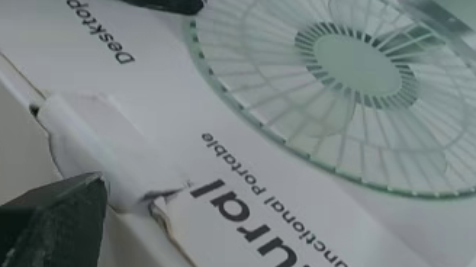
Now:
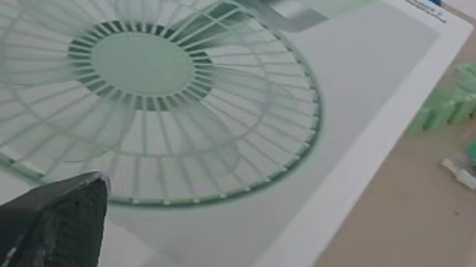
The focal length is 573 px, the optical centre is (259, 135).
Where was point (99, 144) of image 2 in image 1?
[329, 125]
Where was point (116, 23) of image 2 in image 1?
[332, 25]
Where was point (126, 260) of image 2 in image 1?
[363, 230]
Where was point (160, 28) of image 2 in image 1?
[368, 37]
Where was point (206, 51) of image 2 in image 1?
[409, 65]
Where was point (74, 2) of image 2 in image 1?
out of view
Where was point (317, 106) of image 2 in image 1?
out of view
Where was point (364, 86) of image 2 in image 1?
out of view
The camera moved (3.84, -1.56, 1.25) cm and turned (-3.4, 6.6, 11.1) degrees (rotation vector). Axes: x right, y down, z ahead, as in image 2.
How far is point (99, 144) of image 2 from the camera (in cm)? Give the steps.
In image 1: (329, 125)
Lens distortion: small
Without the rotation = (329, 125) rotated by (3.4, -6.6, -11.1) degrees = (257, 84)
Parallax in x = 257 − 99 = 158 px
Pixels from centre = 257 − 259 = -2 px
Depth = (focal length × move right − pixels from centre × move ahead) ÷ parallax = (573 × 3.84 − (-2) × 1.25) ÷ 158 = (2200.32 − (-2.5)) ÷ 158 = 2202.82 ÷ 158 = 13.9 cm
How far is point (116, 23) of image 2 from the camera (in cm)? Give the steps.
In image 1: (332, 25)
Lens distortion: small
Without the rotation = (332, 25) rotated by (3.4, -6.6, -11.1) degrees = (241, -16)
Parallax in x = 241 − 116 = 125 px
Pixels from centre = 241 − 259 = -18 px
Depth = (focal length × move right − pixels from centre × move ahead) ÷ parallax = (573 × 3.84 − (-18) × 1.25) ÷ 125 = (2200.32 − (-22.5)) ÷ 125 = 2222.82 ÷ 125 = 17.8 cm
